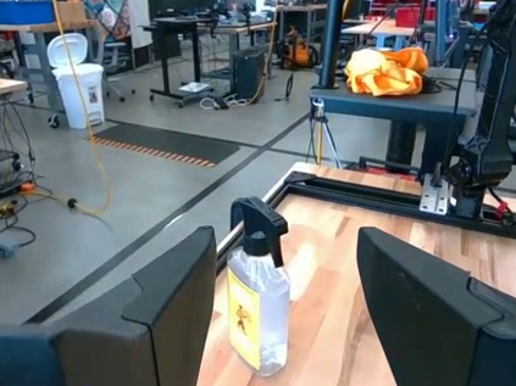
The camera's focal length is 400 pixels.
(1) What is the depth gap between the gripper fingertips and the spray bottle, along the approach direction only? No need to be exact.
Solution: Around 27 centimetres
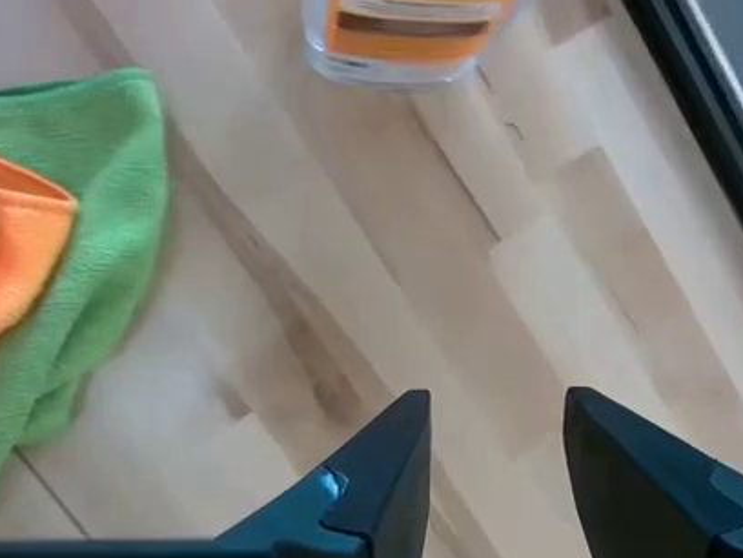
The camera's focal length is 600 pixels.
(2) What is the depth gap between the gripper fingertips and the green microfiber towel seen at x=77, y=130, along the approach direction only? No need to be exact.
Solution: Around 16 centimetres
